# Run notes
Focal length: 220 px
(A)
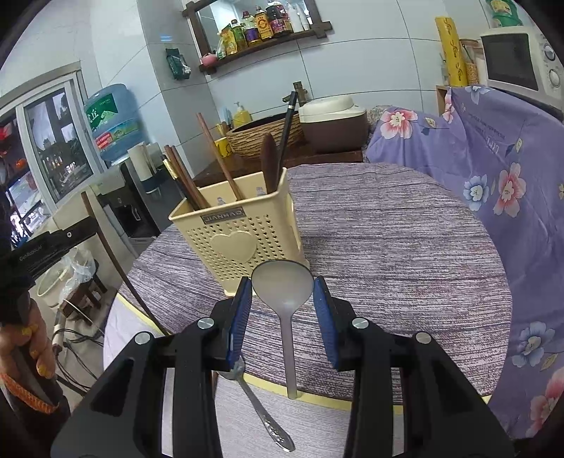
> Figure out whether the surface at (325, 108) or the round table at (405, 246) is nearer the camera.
round table at (405, 246)
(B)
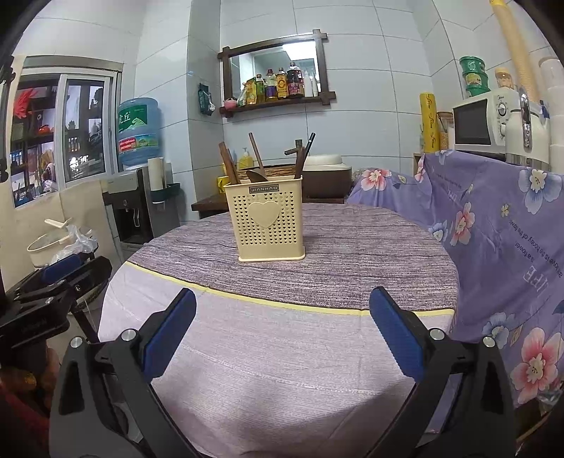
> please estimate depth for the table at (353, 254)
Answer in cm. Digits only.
40.8
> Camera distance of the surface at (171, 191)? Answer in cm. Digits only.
103.8
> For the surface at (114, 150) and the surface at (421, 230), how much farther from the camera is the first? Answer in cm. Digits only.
53.5
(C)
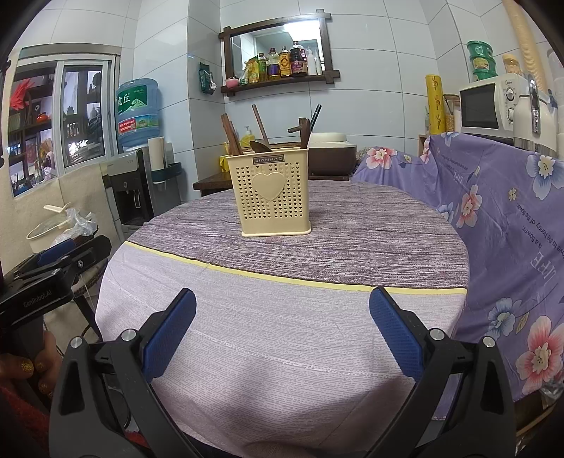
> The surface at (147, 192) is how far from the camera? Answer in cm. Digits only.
94.6
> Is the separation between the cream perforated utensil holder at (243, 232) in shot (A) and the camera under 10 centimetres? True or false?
False
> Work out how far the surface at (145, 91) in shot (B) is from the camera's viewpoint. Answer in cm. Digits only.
100.1
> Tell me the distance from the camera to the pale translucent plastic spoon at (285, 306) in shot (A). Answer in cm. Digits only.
12.0
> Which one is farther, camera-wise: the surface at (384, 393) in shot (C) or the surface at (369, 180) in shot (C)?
surface at (369, 180) in shot (C)
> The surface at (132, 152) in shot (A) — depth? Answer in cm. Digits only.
74.5
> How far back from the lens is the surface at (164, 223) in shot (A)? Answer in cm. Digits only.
100.6
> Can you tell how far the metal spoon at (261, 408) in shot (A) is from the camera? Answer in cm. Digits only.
16.7
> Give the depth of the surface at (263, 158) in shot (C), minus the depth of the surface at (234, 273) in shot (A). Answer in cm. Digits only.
5.9
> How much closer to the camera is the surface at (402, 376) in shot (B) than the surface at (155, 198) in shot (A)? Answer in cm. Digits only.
77.0
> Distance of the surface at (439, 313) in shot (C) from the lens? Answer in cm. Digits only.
18.1
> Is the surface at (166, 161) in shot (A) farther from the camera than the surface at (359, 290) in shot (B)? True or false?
False
